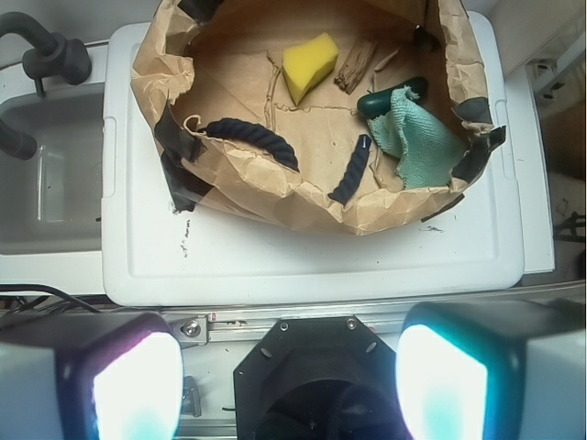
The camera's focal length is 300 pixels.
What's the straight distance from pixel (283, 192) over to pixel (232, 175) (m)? 0.033 meters.
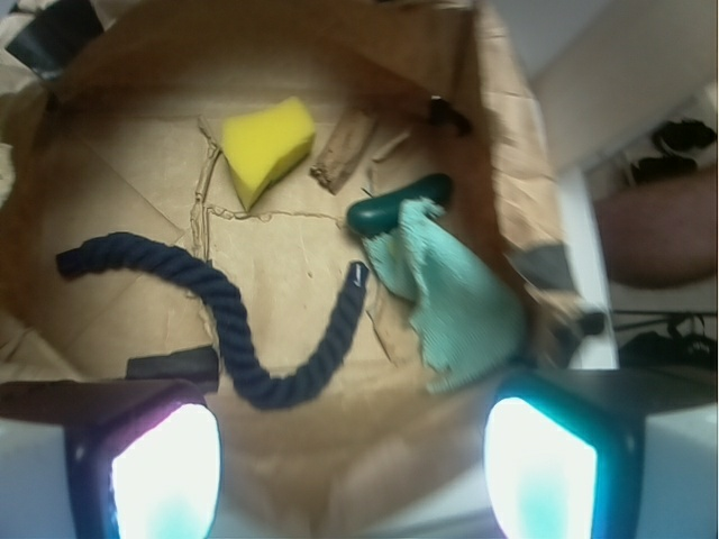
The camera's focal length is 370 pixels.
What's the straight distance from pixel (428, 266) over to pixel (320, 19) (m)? 0.144 meters.
